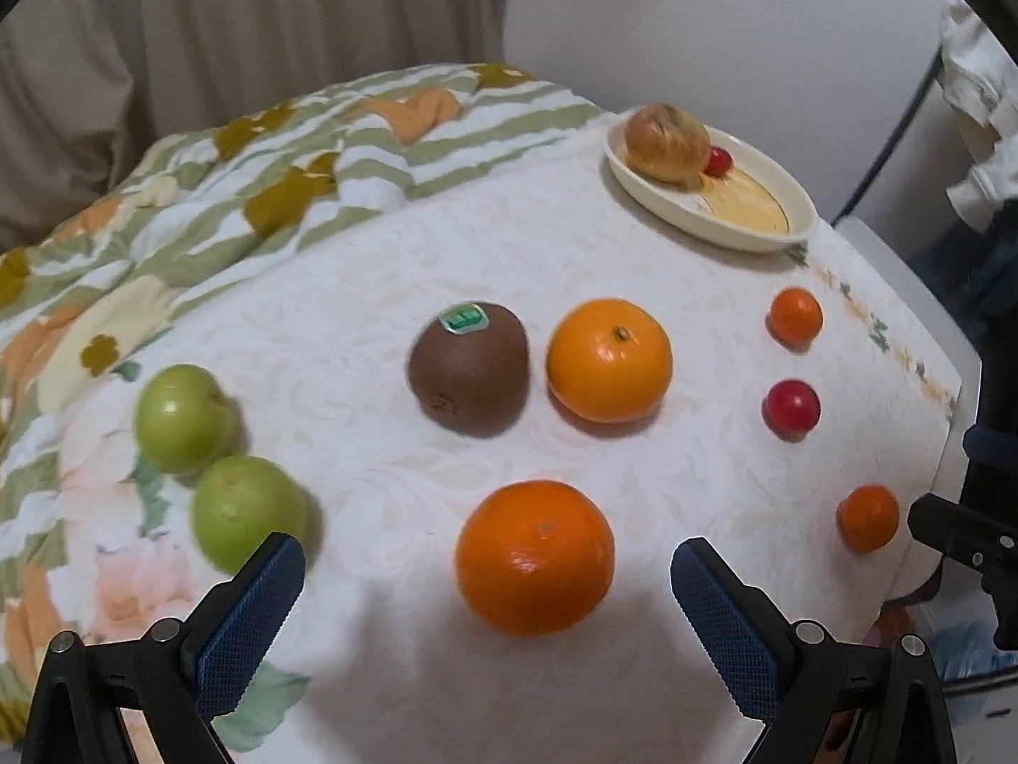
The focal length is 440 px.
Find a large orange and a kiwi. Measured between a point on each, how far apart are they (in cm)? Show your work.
Large orange: pixel (534, 557), depth ≈ 13.4 cm
Kiwi: pixel (469, 367), depth ≈ 17.7 cm
Gap across the image ≈ 6.9 cm
Depth gap = 17.7 - 13.4 = 4.3 cm
Distance = √(gap across the image² + depth gap²) = √(6.9² + 4.3²) = 8.1 cm
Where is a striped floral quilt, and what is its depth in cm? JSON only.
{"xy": [211, 165], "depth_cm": 69.8}
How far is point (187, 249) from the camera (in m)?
0.534
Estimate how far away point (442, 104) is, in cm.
74.1
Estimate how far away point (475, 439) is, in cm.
20.2
